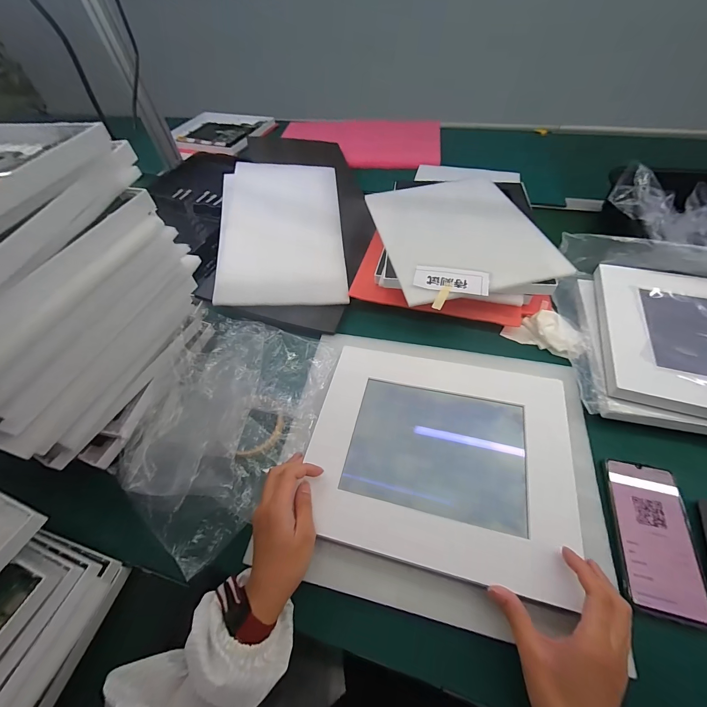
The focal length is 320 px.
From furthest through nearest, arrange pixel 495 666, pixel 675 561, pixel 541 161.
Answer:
pixel 541 161
pixel 675 561
pixel 495 666

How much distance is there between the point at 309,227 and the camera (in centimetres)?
64.8

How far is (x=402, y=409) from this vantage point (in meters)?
0.42

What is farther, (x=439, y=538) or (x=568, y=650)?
(x=439, y=538)

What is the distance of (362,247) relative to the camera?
62.7 cm

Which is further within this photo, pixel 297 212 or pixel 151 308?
pixel 297 212

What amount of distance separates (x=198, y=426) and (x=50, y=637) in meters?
0.23

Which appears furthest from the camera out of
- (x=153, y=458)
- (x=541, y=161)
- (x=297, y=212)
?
(x=541, y=161)

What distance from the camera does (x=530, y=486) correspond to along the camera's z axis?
35.8cm

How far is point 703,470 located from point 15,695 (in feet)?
2.37

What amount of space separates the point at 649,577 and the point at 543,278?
358 mm

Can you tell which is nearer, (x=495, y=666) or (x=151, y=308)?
(x=495, y=666)

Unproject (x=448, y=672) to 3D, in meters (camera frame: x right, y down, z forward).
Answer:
(0.088, 0.296, 0.300)

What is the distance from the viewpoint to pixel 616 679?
0.25 m

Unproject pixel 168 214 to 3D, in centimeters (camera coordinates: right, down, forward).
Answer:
(-41.5, -31.1, 72.5)

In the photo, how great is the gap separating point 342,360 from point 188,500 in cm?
26.6

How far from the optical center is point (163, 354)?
0.46m

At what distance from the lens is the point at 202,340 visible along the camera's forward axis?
523 millimetres

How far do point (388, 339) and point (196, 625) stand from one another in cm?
41.5

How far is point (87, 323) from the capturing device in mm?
328

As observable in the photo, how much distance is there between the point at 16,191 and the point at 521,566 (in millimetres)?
561

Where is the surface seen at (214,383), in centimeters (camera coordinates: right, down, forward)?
(-20.3, 4.4, 47.5)

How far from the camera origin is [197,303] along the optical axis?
1.786ft
